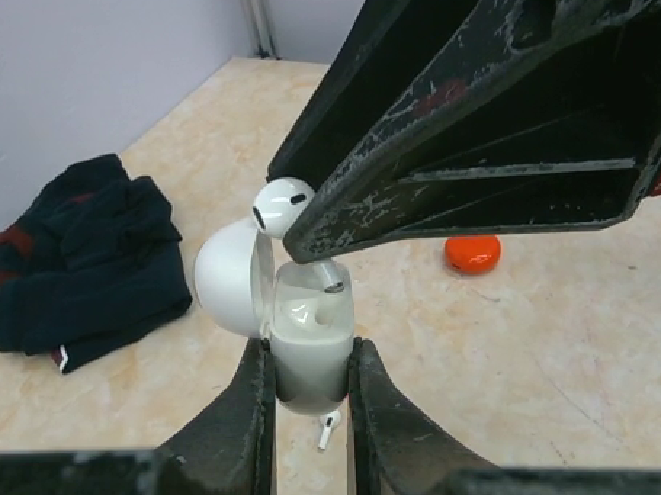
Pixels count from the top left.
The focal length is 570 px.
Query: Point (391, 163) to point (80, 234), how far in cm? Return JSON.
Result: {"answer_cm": 49.9}
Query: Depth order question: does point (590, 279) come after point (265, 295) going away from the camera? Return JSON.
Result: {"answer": true}
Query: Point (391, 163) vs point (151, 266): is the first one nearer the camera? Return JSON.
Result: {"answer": true}
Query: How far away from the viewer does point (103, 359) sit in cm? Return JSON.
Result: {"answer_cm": 50.0}
